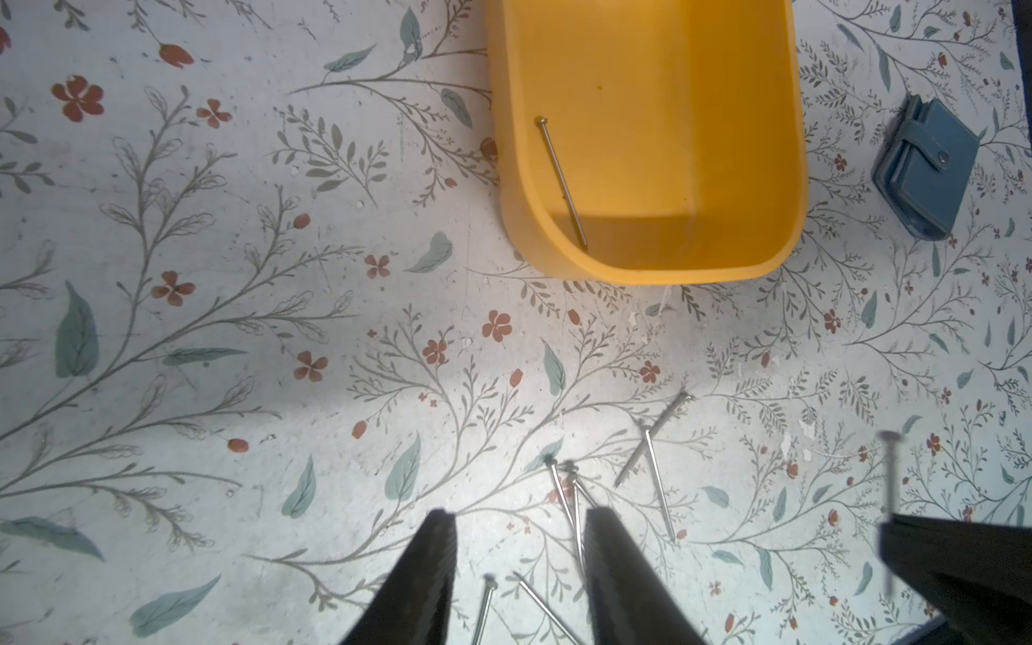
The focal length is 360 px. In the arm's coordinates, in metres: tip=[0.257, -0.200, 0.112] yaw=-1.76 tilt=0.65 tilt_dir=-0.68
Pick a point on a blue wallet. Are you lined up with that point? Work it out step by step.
Blue wallet: pixel (922, 169)
Where the gripper would land if lowered vertically: (452, 443)
Error right in the image ≈ 0.399 m
Error up in the image ≈ 0.190 m
Image right, in the arm's axes = (cos(yaw), sin(yaw)) = (cos(-1.76), sin(-1.76)) = (-0.188, -0.982)
Image up, in the arm's axes = (-sin(yaw), cos(yaw)) = (0.982, -0.188)
Move = error right · image right + error up · image up = 0.399 · (-0.188, -0.982) + 0.190 · (0.982, -0.188) = (0.112, -0.428) m
Target = tip + move = (0.257, -0.200) + (0.112, -0.428) = (0.369, -0.628) m
Distance to move = √(0.112² + (-0.428)²) = 0.442 m
Lined up (within 0.02 m)? 0.442 ≥ 0.02, so no
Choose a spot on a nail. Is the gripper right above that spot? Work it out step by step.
Nail: pixel (542, 122)
Where the gripper would land if lowered vertically: (452, 443)
Error right in the image ≈ 0.048 m
Error up in the image ≈ 0.167 m
Image right, in the arm's axes = (cos(yaw), sin(yaw)) = (cos(-1.76), sin(-1.76)) = (-0.188, -0.982)
Image up, in the arm's axes = (-sin(yaw), cos(yaw)) = (0.982, -0.188)
Move = error right · image right + error up · image up = 0.048 · (-0.188, -0.982) + 0.167 · (0.982, -0.188) = (0.155, -0.079) m
Target = tip + move = (0.257, -0.200) + (0.155, -0.079) = (0.412, -0.279) m
Distance to move = √(0.155² + (-0.079)²) = 0.174 m
Lined up (within 0.02 m)? 0.174 ≥ 0.02, so no
